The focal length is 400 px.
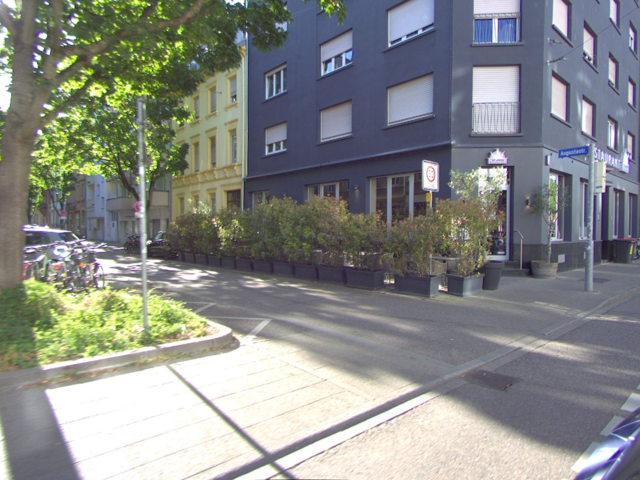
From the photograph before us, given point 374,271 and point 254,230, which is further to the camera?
point 254,230

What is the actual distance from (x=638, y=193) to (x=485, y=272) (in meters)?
19.3

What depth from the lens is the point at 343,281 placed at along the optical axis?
10.9 metres

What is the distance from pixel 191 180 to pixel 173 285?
56.2 feet

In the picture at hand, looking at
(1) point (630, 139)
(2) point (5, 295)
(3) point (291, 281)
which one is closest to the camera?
(2) point (5, 295)

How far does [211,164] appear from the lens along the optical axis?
24820 mm

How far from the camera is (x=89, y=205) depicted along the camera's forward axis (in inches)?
1858

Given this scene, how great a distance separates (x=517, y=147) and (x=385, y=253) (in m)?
6.31

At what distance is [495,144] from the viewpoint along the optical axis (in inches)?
493

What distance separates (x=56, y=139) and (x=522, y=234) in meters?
22.7

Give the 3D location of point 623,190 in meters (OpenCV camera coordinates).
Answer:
(15.30, -2.42, 20.72)

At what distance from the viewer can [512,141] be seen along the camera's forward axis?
12.6 meters

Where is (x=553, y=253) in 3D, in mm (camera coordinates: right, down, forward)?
(6986, 377, 12221)

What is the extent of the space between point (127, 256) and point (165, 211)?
29.7ft

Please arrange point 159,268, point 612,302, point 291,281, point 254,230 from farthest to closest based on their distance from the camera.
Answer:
1. point 159,268
2. point 254,230
3. point 291,281
4. point 612,302

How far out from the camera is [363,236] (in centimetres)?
1079

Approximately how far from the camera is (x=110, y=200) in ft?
119

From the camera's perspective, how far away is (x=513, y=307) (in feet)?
25.7

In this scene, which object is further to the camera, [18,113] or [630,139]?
[630,139]

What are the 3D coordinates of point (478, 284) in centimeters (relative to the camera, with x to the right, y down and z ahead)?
(371, 101, 954)

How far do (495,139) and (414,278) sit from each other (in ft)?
20.0

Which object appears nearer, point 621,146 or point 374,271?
point 374,271

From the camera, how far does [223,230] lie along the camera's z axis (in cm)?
1446
